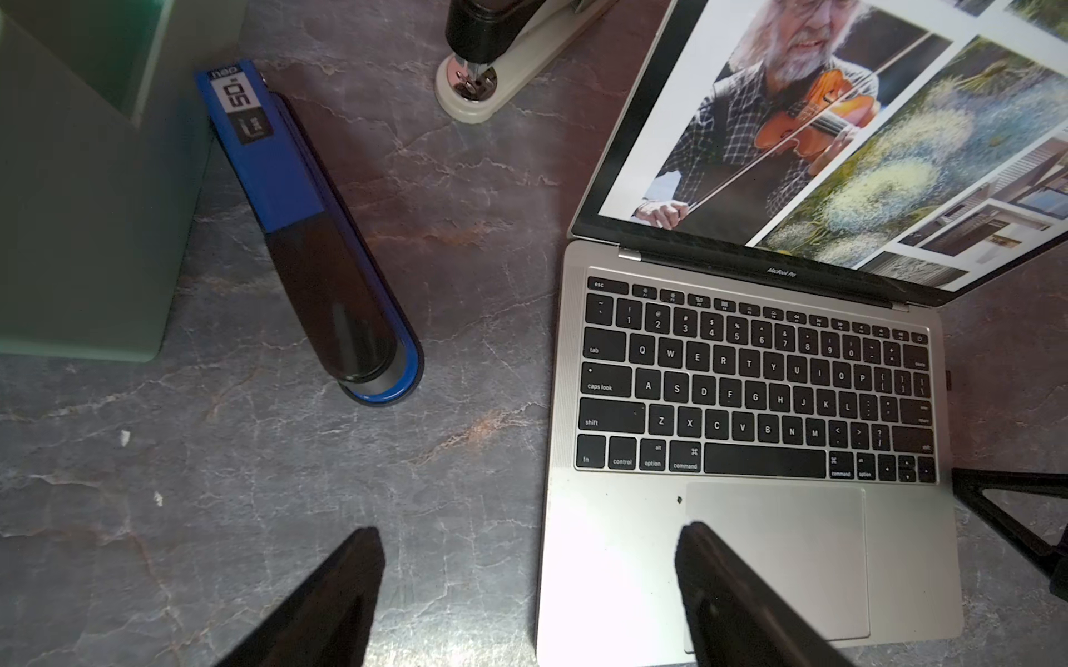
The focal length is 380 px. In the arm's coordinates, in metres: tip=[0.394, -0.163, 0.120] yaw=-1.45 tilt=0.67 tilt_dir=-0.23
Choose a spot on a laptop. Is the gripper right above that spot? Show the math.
Laptop: at (832, 174)
Spot straight below the gripper: (478, 464)
Gap right in the picture ≈ 0.165 m
Gap up in the picture ≈ 0.134 m
Picture right, in the arm's axes = (cos(yaw), sin(yaw)) = (cos(-1.45), sin(-1.45)) = (0.121, -0.993)
Picture up, in the arm's axes = (-sin(yaw), cos(yaw)) = (0.993, 0.121)
Move = gap right × picture right + gap up × picture up = 0.165 × (0.121, -0.993) + 0.134 × (0.993, 0.121) = (0.153, -0.148) m
New position = tip + move = (0.394, -0.163) + (0.153, -0.148) = (0.547, -0.311) m
Length of the move = √(0.153² + (-0.148)²) = 0.213 m
Lined up (within 0.02 m)? 0.213 ≥ 0.02, so no
